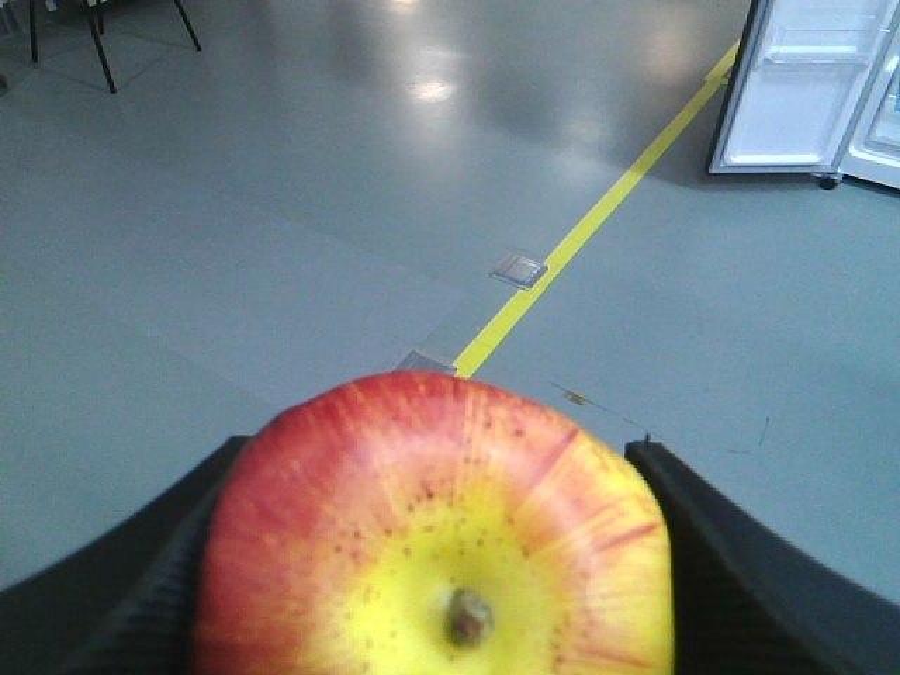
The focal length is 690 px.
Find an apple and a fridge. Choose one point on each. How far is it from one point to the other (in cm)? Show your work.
Apple: pixel (416, 523), depth ~ 9.1 cm
Fridge: pixel (810, 106), depth ~ 199.0 cm
Difference across the image ~ 120.9 cm
Depth difference = 199.0 - 9.1 = 189.9 cm
Straight-line distance = sqrt(difference across the image**2 + depth difference**2) = sqrt(120.9**2 + 189.9**2) = 225.1 cm
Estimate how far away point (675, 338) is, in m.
1.661
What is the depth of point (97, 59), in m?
2.871
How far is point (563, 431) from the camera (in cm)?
10.3
